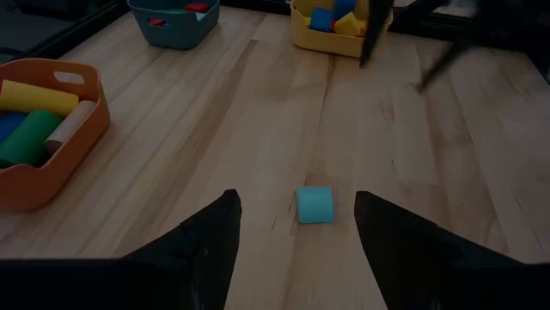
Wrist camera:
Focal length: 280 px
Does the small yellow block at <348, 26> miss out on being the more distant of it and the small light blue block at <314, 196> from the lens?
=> no
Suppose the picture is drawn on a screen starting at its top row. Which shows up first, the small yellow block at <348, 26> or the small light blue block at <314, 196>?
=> the small yellow block
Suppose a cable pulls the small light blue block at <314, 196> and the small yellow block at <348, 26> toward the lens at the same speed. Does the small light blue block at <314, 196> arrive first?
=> yes
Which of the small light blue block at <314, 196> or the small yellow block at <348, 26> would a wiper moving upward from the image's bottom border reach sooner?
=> the small light blue block
